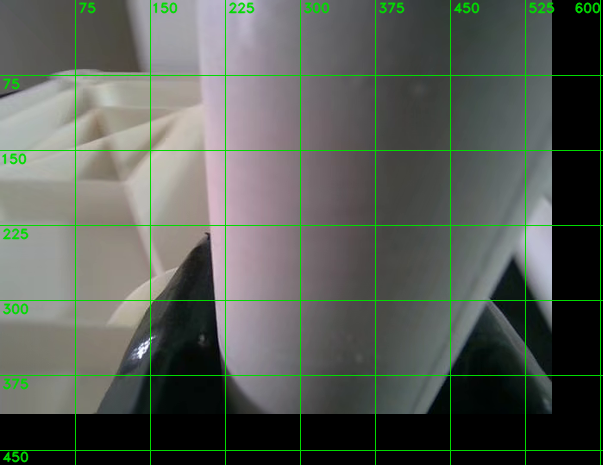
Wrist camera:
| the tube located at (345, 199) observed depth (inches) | 1.8 |
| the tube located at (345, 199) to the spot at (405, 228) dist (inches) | 0.4 |
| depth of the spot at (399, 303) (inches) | 2.1 |
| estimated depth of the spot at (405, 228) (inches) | 1.9 |
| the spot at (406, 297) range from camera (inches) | 2.1 |
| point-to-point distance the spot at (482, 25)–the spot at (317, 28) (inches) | 0.7 |
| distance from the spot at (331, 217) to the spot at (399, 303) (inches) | 0.7 |
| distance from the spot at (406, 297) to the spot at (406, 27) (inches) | 1.5 |
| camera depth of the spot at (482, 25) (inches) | 1.5 |
